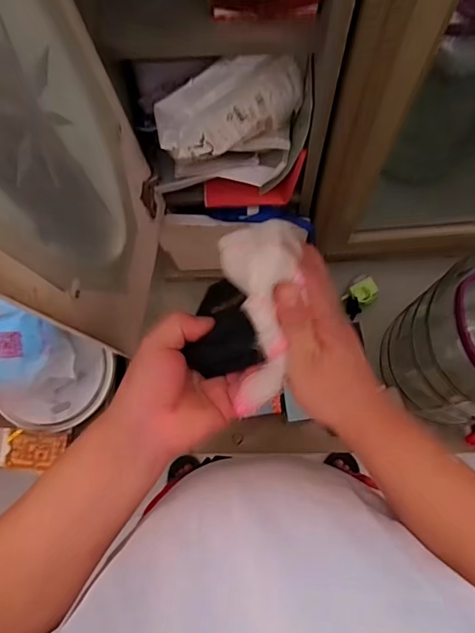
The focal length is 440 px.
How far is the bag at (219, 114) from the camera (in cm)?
48.0
